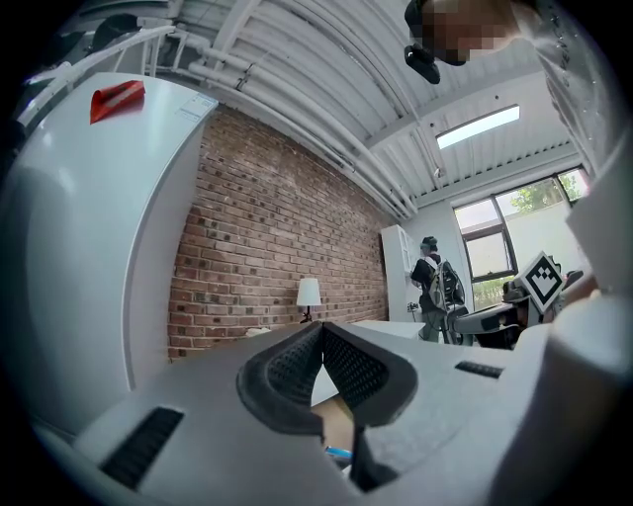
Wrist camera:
range to the surface at column 402, row 171 (cm) ... 211
real distance the surface at column 319, row 212 to the surface at column 402, row 171 (cm) ... 184
the surface at column 333, row 283 camera range (cm) ... 128
the surface at column 319, row 212 camera depth (cm) ... 135
the surface at column 407, row 183 vs the surface at column 328, row 195 farther ... surface at column 407, row 183
the surface at column 385, row 171 camera range (cm) ... 170
Euclidean the surface at column 407, row 183–the surface at column 333, row 283 (cm) ... 241
